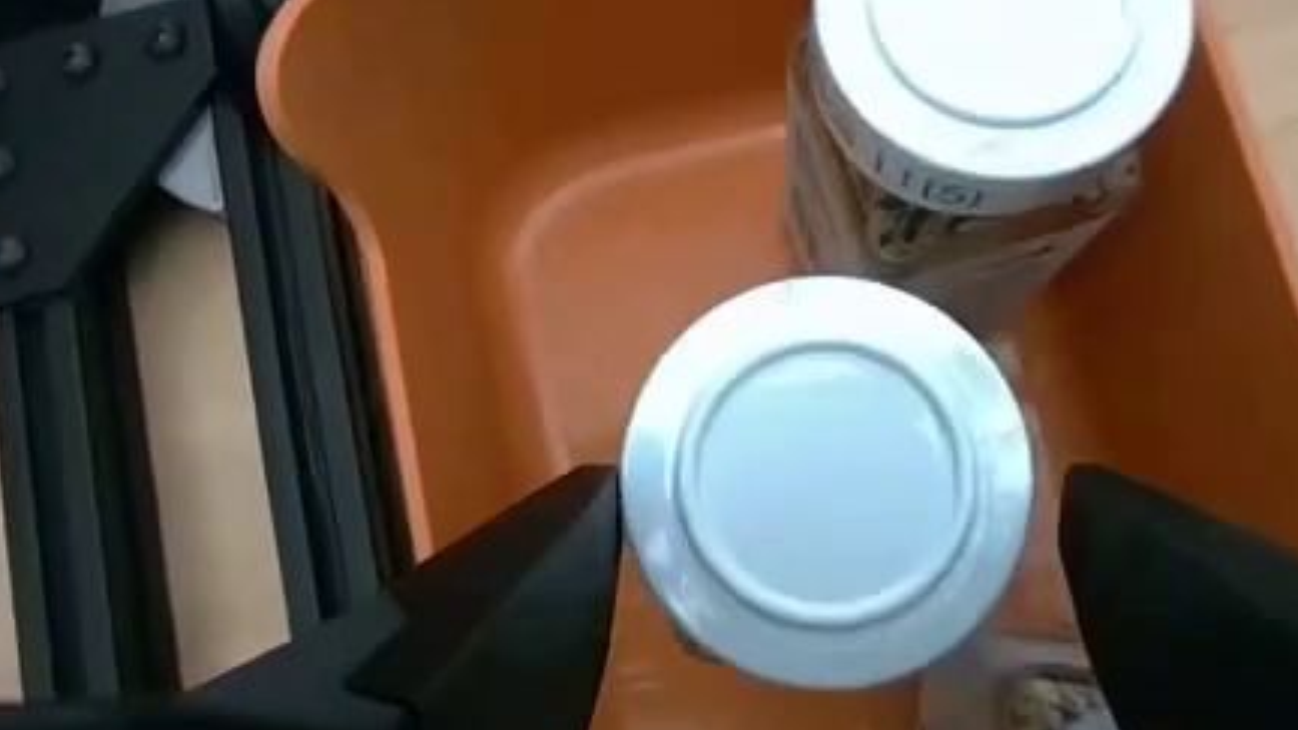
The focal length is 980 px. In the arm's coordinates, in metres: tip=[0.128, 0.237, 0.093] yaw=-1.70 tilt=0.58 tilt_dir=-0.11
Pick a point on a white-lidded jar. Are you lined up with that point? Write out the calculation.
White-lidded jar: pixel (824, 479)
Spot straight below the gripper: (834, 521)
Offset right in the image ≈ -0.002 m
Offset up in the image ≈ 0.004 m
Image right, in the arm's axes = (cos(yaw), sin(yaw)) = (cos(-1.70), sin(-1.70)) = (-0.129, -0.992)
Image up, in the arm's axes = (-sin(yaw), cos(yaw)) = (0.992, -0.129)
Move = offset right × image right + offset up × image up = -0.002 × (-0.129, -0.992) + 0.004 × (0.992, -0.129) = (0.004, 0.001) m
New position = tip + move = (0.128, 0.237) + (0.004, 0.001) = (0.132, 0.238) m
Distance to move = √(0.004² + 0.001²) = 0.004 m
Lined up (within 0.02 m)? 0.004 < 0.02, so yes
